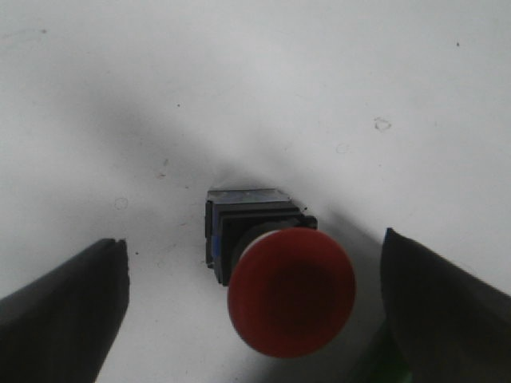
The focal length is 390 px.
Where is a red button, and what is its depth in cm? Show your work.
Pixel: (291, 297)
Edges: (232, 323), (350, 264)
Size in the image = sqrt((350 - 232)**2 + (323 - 264)**2) = 132 px
Actual size ~ 3.8 cm
Depth = focal length * actual size / size in the image = 390 * 3.8 / 132 = 11.2 cm
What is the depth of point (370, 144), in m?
0.19
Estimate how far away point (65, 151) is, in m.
0.16
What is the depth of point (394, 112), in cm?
19.5
